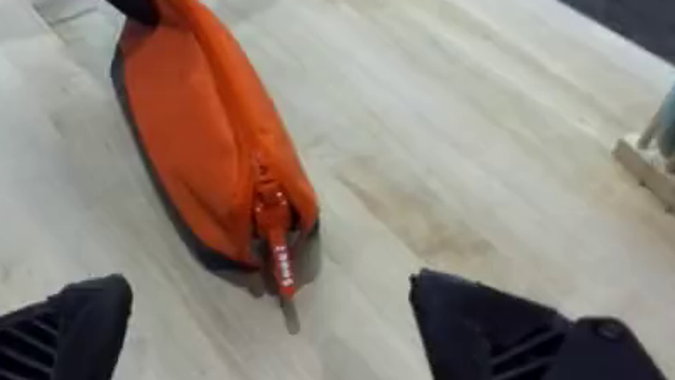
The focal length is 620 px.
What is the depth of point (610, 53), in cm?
51.7
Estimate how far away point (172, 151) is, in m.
0.361
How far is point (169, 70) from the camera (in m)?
0.383
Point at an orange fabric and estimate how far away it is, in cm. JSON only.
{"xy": [205, 115], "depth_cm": 34.4}
